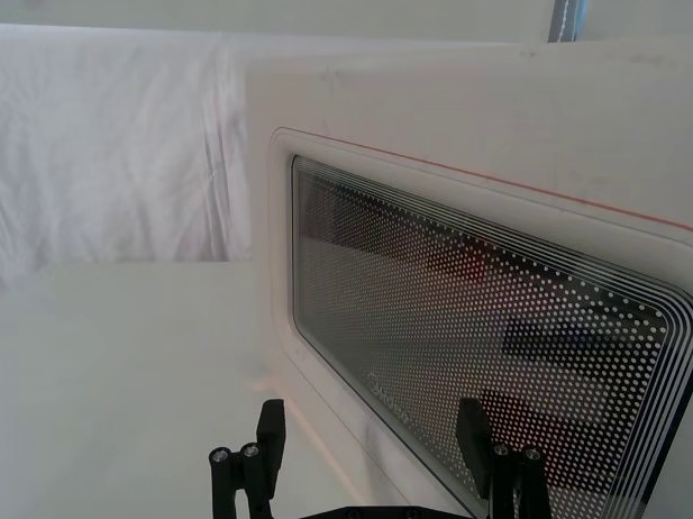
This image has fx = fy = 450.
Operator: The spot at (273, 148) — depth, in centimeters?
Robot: 29.0 cm.
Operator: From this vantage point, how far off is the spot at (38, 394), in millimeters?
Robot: 369 mm.
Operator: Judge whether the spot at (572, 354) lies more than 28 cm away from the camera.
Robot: No.
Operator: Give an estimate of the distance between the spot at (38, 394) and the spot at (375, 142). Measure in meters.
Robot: 0.360 m.
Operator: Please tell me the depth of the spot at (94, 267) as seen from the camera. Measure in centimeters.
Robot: 60.3 cm.
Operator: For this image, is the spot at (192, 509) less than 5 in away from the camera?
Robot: No.
